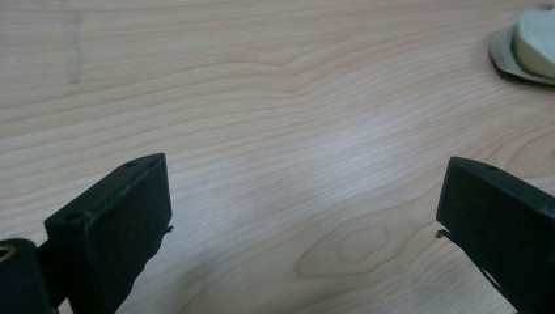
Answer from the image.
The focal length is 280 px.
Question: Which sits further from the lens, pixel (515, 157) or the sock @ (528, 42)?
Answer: sock @ (528, 42)

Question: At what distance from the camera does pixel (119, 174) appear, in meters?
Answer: 0.08

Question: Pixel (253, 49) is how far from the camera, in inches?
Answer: 8

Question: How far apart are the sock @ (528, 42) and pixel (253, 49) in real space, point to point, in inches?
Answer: 7

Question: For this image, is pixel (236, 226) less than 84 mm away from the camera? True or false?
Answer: false

